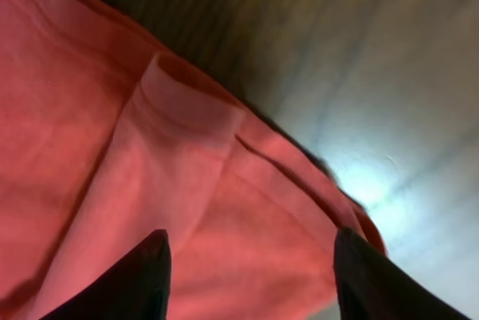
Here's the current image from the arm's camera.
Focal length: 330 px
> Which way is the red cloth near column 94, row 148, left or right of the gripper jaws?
left
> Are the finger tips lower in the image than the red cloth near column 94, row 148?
yes
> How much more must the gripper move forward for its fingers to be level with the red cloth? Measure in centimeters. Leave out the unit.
4.8
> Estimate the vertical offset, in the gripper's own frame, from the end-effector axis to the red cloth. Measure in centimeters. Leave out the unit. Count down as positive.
-0.9
